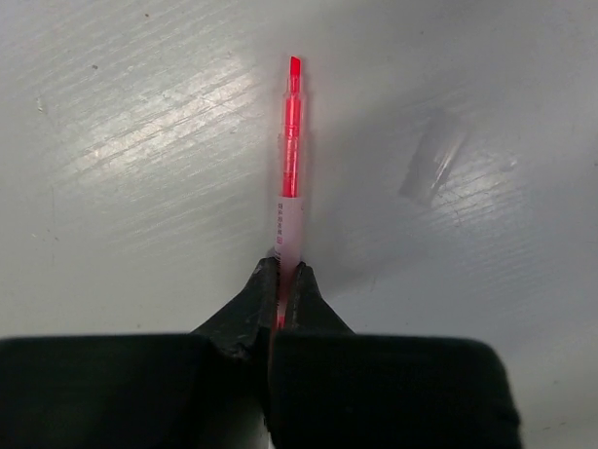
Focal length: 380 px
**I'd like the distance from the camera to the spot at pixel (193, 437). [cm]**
4.1

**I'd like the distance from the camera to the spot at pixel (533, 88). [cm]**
12.9

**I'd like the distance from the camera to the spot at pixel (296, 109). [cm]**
12.9

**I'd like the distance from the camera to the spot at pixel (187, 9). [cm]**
12.1

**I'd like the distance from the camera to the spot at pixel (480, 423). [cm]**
2.9

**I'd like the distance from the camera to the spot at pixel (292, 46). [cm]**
12.5

